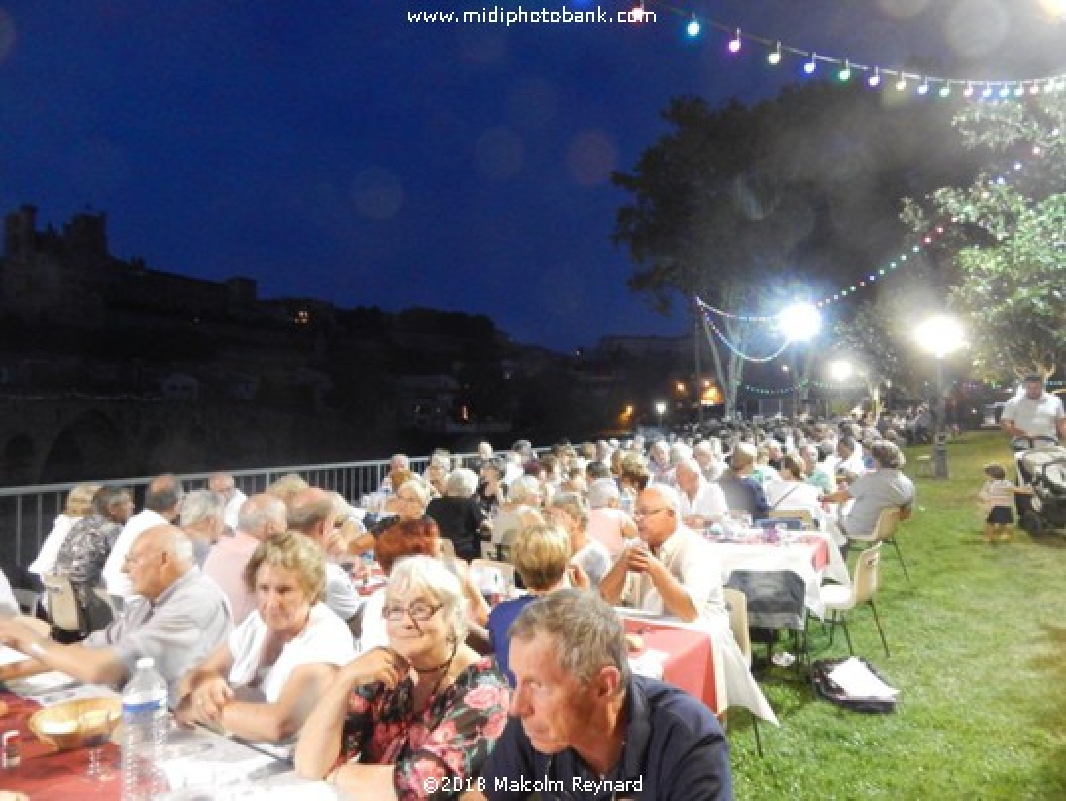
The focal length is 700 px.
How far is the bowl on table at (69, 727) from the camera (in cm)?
207.9
